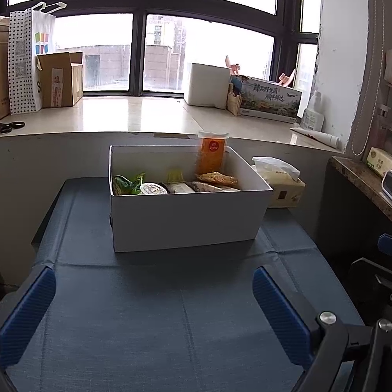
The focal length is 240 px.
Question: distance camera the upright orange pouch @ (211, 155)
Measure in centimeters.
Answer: I'd say 57.2 cm.

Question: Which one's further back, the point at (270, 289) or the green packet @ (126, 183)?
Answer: the green packet @ (126, 183)

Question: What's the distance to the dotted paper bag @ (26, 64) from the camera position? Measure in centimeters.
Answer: Roughly 57.4 cm from the viewpoint.

